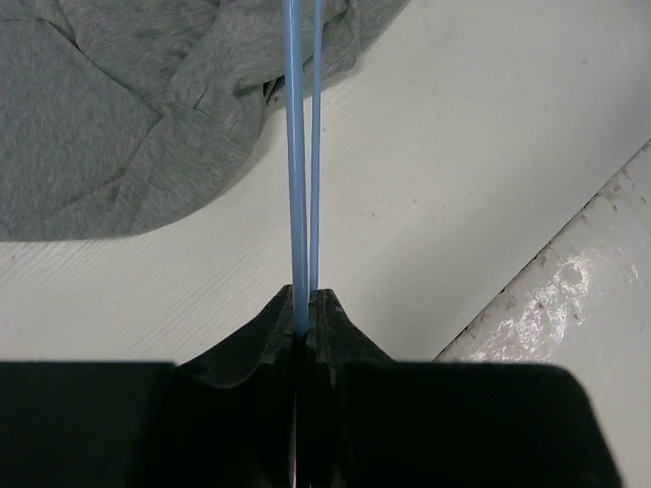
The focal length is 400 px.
Question: How much distance separates the camera from pixel (269,125)? In mm, please.
Answer: 287

Question: does the camera sit more than 600mm from pixel (485,277)
(Y/N)
Answer: N

Question: How much distance separates the camera from pixel (236,254)? In mm, please.
Answer: 288

Question: How far into the scene is pixel (204,24), counting from the camera? In mm, please.
Answer: 266

Question: How far is pixel (254,17) from me, looking through this camera? In mm, please.
Answer: 261

